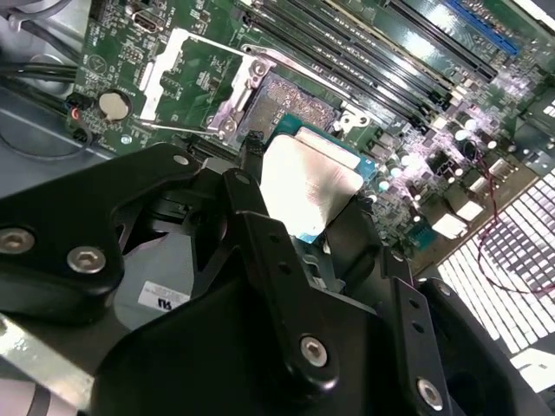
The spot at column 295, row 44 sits 21.9 centimetres from the camera.
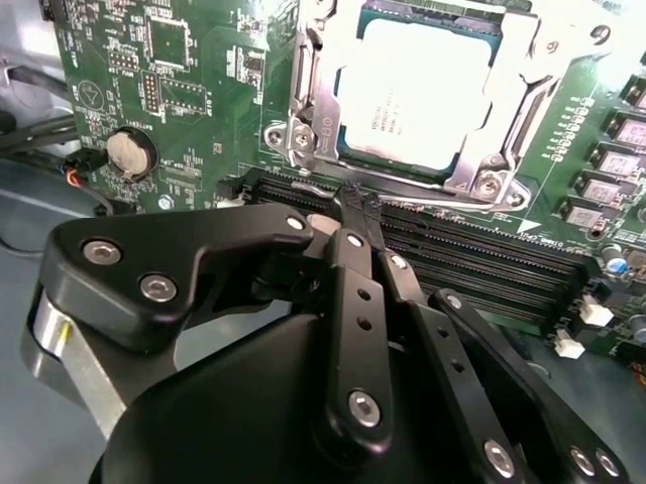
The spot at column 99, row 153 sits 18.4 centimetres from the camera.
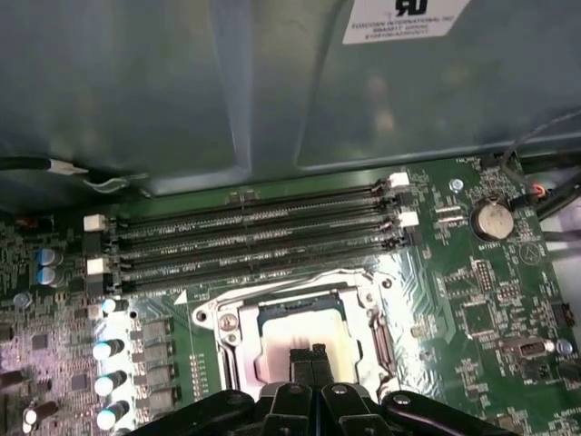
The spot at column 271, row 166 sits 17.9 centimetres from the camera.
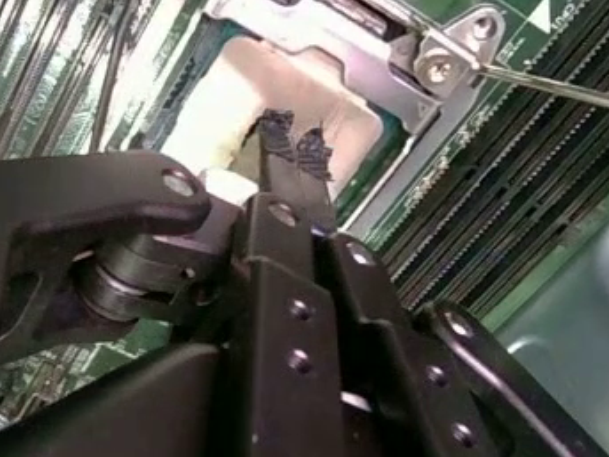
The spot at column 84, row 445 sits 6.5 centimetres from the camera.
